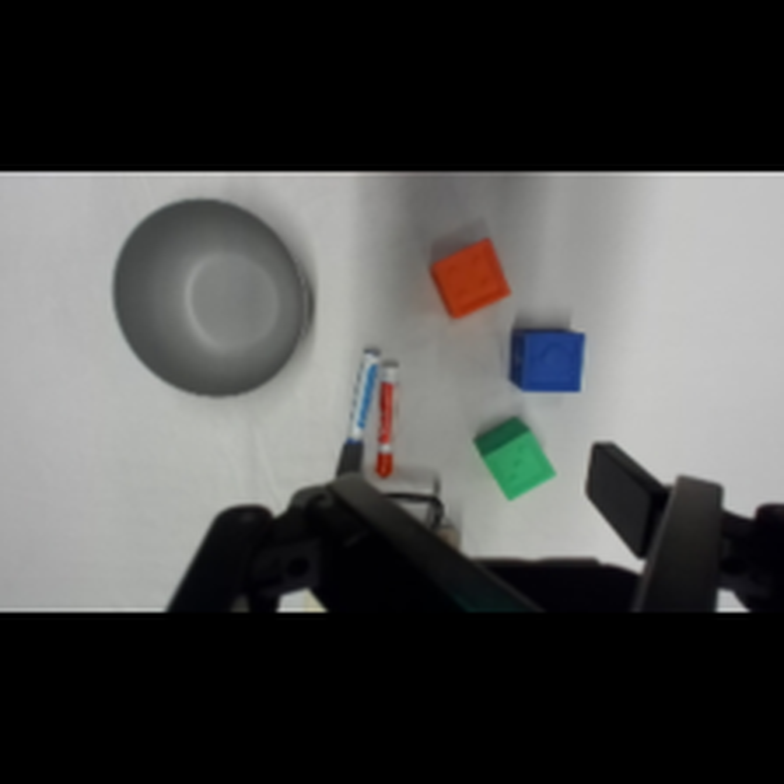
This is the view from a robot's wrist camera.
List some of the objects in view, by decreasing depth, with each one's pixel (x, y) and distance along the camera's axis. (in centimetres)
red marker: [390, 376], 43.8 cm
gray bowl: [208, 295], 43.6 cm
blue marker: [369, 369], 43.6 cm
green cube: [512, 456], 41.1 cm
blue cube: [540, 358], 38.8 cm
orange cube: [470, 281], 38.3 cm

